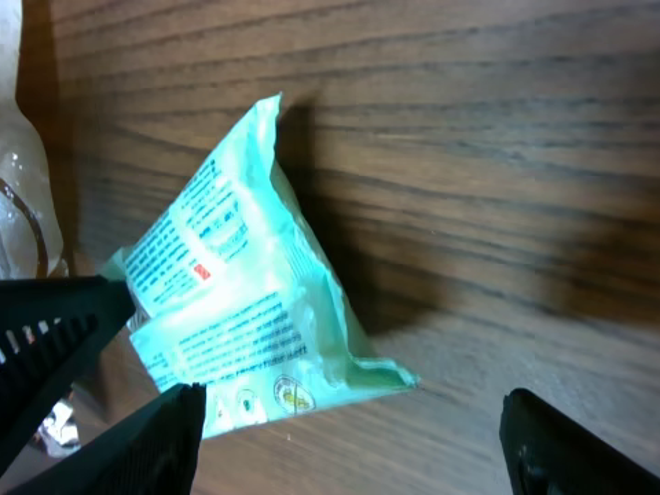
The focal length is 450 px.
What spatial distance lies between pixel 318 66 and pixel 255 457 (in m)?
0.155

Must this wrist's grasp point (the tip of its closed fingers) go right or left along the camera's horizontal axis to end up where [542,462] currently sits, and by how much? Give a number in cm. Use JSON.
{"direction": "right", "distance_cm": 3.1}

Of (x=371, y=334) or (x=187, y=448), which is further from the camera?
(x=371, y=334)

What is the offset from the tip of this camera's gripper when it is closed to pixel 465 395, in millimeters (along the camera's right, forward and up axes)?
(34, 32, -8)

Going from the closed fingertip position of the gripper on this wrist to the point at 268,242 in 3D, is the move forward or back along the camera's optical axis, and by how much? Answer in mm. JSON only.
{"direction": "forward", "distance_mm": 18}

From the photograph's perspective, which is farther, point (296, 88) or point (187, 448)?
point (296, 88)

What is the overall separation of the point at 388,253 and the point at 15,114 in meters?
0.148

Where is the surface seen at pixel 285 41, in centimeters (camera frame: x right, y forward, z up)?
(-1.2, 12.0, 5.5)

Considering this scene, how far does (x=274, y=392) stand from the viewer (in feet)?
0.410

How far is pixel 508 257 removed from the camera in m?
0.108

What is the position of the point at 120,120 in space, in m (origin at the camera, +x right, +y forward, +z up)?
(-0.075, 0.164, 0.046)

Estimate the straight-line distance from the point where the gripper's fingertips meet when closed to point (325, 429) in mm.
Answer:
73

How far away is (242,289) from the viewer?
12.4cm

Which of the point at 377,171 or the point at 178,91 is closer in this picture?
the point at 377,171

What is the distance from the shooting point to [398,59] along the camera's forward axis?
10.7 centimetres

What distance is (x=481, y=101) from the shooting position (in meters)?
0.100

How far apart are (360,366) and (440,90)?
69 millimetres

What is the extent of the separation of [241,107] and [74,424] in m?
0.189

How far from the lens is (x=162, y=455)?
79mm

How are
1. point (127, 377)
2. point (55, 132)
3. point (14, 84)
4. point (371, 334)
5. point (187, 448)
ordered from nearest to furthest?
point (187, 448) < point (371, 334) < point (14, 84) < point (55, 132) < point (127, 377)

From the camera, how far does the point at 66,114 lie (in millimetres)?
178

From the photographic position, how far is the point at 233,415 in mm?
140

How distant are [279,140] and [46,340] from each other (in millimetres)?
111

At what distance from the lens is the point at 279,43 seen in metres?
0.122

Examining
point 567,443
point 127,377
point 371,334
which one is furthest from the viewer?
point 127,377

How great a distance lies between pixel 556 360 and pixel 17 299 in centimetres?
16.1

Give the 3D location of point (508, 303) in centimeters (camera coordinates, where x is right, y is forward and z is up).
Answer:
(4.6, 11.2, -1.4)
